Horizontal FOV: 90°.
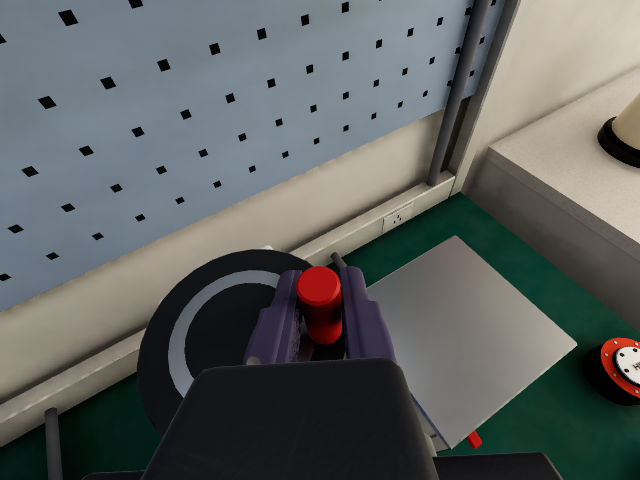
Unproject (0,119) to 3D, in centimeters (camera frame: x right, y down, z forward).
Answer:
(-26.0, -9.8, 26.1)

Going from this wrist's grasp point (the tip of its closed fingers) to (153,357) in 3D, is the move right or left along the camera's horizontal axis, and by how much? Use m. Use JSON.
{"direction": "left", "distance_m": 0.086}

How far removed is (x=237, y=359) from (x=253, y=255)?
0.062 m

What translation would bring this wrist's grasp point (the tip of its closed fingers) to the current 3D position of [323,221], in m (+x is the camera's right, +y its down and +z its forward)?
(0.006, -0.059, 0.462)

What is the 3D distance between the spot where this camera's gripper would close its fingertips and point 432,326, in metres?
0.238

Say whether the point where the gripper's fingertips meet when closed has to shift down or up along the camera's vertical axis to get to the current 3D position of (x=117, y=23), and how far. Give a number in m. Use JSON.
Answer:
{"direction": "up", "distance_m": 0.197}

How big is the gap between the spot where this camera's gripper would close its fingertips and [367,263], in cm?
51.6

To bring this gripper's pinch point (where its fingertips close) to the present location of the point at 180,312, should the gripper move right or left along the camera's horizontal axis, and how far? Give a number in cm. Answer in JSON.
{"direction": "left", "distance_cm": 7.8}

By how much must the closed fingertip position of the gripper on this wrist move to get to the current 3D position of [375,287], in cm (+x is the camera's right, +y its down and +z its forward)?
(6.6, 3.5, 22.2)

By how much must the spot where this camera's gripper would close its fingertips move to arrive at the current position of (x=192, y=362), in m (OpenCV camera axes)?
(-0.065, 0.039, -0.006)

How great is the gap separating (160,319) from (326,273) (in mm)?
105

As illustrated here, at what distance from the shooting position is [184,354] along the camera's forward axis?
6.41 inches

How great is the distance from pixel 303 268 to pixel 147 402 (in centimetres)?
10.1

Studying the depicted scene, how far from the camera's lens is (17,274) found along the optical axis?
0.358 m

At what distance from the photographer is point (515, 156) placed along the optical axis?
74.5cm

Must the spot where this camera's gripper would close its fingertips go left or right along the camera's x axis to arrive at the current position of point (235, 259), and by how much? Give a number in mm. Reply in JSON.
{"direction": "left", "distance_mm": 52}

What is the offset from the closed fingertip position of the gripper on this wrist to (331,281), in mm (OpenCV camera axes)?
(4, -6, -39)

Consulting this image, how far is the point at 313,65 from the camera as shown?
37.3cm

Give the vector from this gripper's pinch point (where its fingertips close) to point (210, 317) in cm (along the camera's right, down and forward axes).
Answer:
(-6.0, 2.0, 0.7)

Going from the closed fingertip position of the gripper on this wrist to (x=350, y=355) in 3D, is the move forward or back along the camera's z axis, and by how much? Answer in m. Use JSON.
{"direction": "back", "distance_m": 0.069}
